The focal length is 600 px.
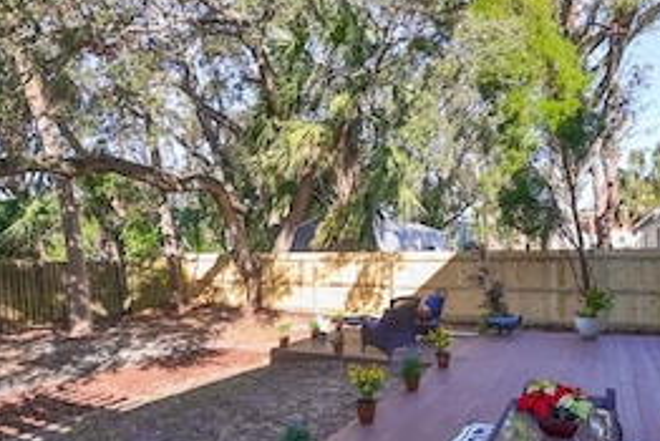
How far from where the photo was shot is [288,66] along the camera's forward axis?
36.7 feet

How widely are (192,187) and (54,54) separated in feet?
13.3

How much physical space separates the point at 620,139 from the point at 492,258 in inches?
223

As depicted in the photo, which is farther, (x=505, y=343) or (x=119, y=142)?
(x=119, y=142)

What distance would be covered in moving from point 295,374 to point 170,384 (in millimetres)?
1538

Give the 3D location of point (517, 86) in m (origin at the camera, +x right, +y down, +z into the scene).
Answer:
(2.78, -1.94, 9.16)

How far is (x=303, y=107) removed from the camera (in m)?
11.5

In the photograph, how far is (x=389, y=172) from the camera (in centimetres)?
1147

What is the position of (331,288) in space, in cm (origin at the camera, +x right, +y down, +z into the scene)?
(1, 142, 1200)

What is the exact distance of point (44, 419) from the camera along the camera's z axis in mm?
5598

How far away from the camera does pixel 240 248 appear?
12090mm

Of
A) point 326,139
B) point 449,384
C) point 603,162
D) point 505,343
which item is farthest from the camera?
point 603,162

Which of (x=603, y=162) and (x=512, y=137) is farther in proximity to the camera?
(x=603, y=162)

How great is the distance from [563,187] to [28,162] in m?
8.42

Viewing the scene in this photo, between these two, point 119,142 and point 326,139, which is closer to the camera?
point 326,139

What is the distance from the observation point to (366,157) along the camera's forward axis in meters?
11.9

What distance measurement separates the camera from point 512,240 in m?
13.8

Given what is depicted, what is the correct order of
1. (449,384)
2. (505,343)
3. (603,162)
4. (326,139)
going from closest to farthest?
(449,384) < (505,343) < (326,139) < (603,162)

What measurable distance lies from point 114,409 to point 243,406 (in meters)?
1.37

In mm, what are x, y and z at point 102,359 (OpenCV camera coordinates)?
(-3313, 2042, 8519)

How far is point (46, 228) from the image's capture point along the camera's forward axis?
12869mm

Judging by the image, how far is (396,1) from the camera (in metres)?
12.1

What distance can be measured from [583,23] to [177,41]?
816 cm
